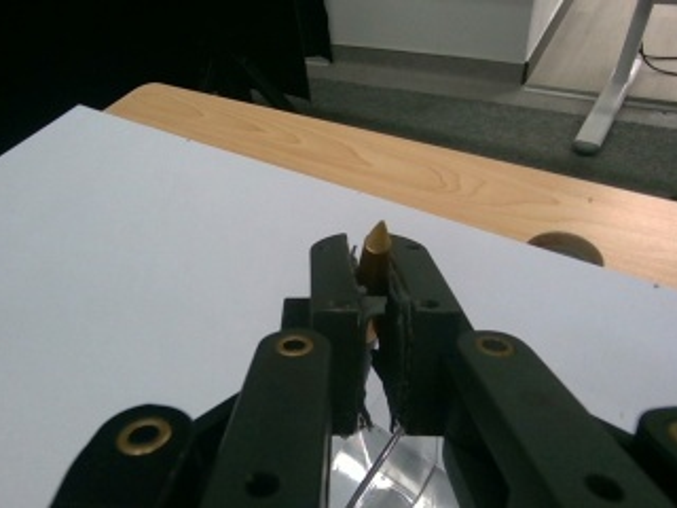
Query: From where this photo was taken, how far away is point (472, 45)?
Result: Around 1.53m.
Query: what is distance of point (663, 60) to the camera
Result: Around 1.50m.
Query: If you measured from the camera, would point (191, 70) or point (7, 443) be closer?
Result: Point (7, 443).
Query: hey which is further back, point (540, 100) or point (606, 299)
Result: Point (540, 100).
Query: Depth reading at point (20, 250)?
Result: Around 0.37m.
